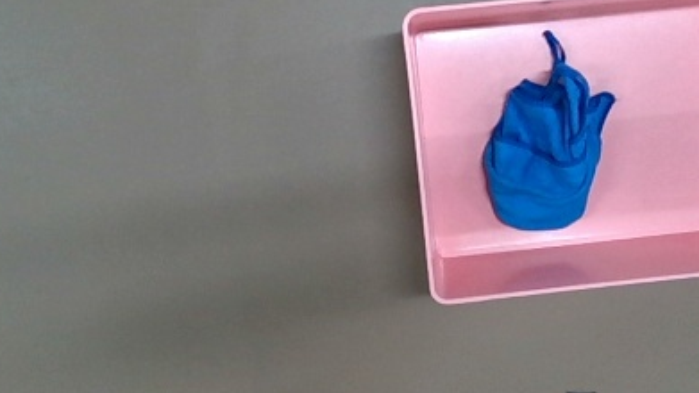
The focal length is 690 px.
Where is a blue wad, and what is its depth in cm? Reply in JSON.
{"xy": [546, 154], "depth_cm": 62.6}
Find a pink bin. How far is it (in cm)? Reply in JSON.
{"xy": [608, 270], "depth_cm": 59.9}
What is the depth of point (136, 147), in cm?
64.7
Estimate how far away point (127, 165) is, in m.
0.649
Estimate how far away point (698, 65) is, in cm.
63.9
